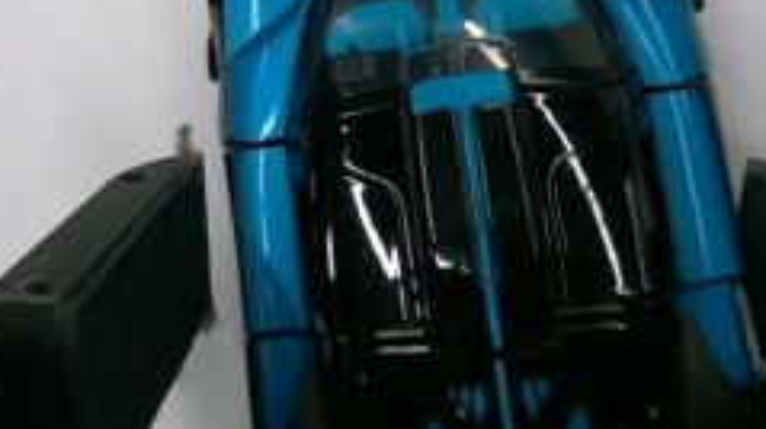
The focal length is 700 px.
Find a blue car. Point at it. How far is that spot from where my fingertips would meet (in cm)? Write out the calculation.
Where the fingertips would meet: at (454, 181), depth ≈ 11.2 cm
Blue car: at (501, 353), depth ≈ 6.9 cm
Ahead = object depth − fingertip depth = 6.9 − 11.2 = -4.3 cm
Right of the fingertips ≈ 0.1 cm
Down from the fingertips ≈ 1.5 cm
Distance = √(ahead² + right² + down²) = √((-4.3)² + 0.1² + 1.5²) = 4.6 cm
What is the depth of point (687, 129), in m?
0.07
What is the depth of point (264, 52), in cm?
7.9
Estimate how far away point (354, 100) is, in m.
0.07
